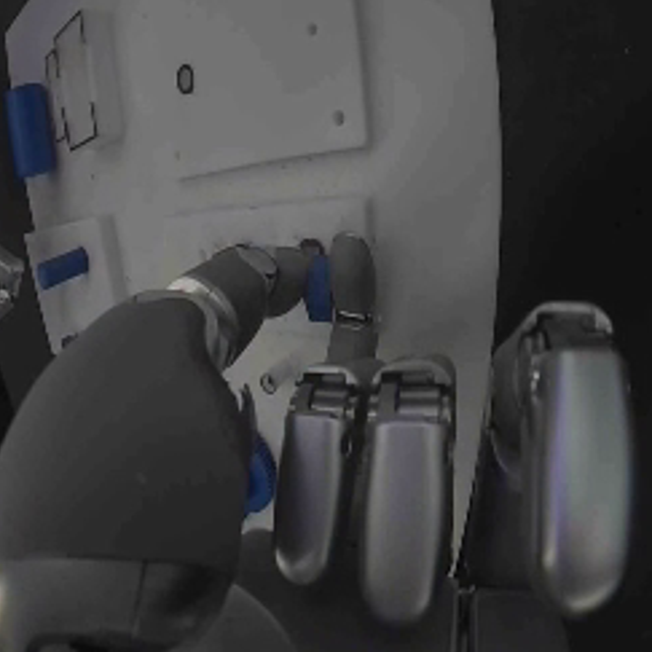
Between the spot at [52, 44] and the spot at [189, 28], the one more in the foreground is the spot at [189, 28].
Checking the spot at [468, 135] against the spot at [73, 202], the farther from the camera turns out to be the spot at [73, 202].
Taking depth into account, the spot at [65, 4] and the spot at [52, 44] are 1.3 inches apart.
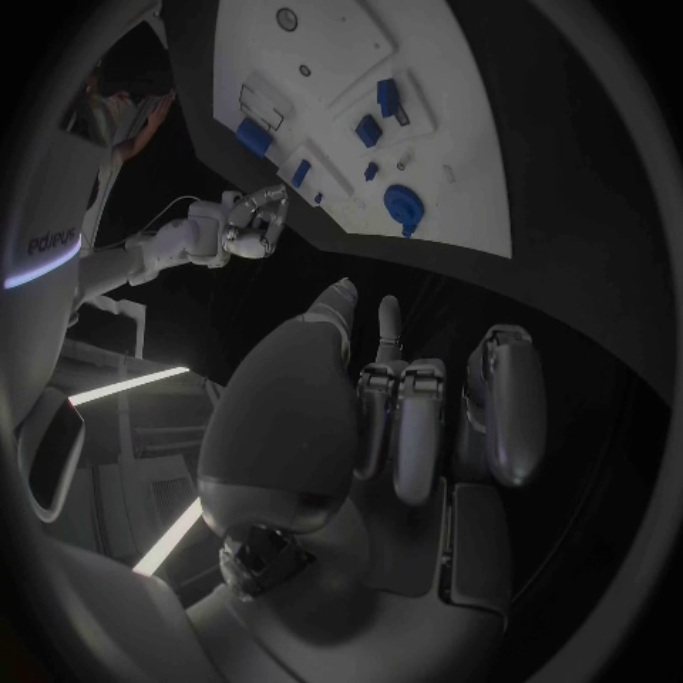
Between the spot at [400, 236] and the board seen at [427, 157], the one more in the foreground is the board seen at [427, 157].
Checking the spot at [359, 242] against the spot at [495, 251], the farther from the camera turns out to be the spot at [359, 242].
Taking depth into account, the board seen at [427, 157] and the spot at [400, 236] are 7.1 inches apart.
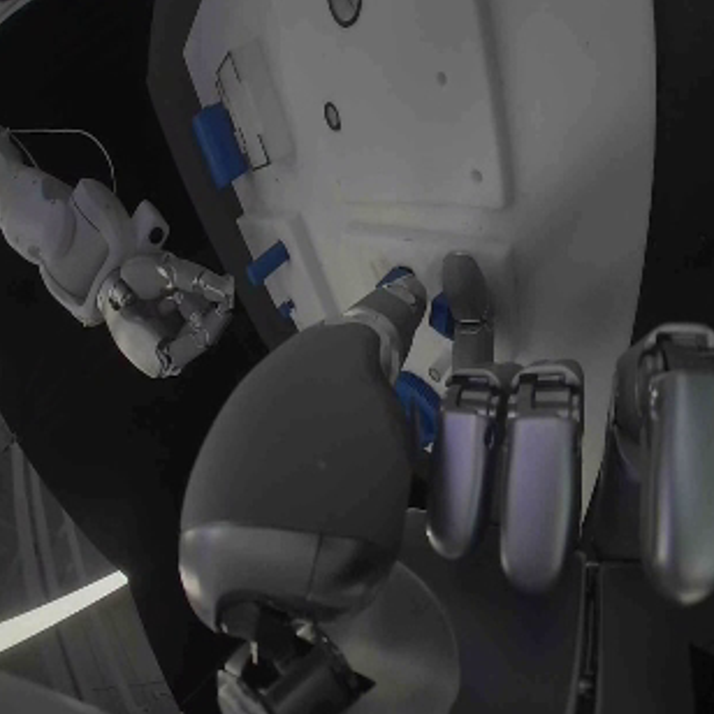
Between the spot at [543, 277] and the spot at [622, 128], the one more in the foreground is the spot at [622, 128].
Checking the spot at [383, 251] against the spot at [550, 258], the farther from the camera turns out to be the spot at [383, 251].
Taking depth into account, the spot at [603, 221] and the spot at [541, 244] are 1.0 inches apart.
